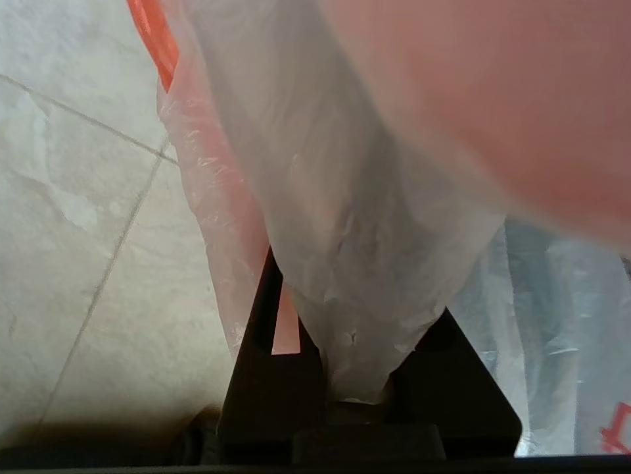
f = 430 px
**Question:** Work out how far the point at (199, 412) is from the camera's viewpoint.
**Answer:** 55.1cm

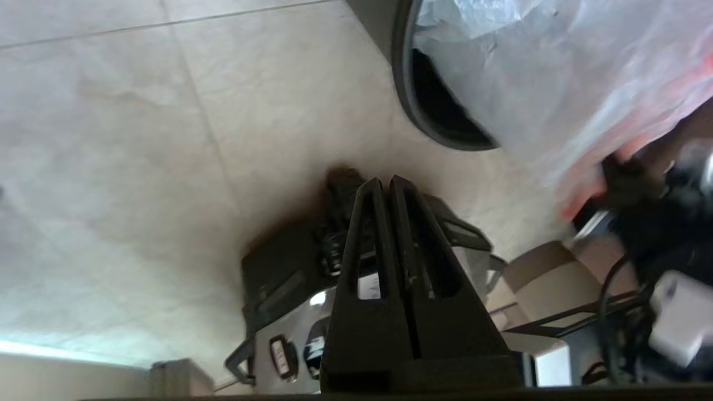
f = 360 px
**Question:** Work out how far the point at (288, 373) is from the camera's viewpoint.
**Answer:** 47.3cm

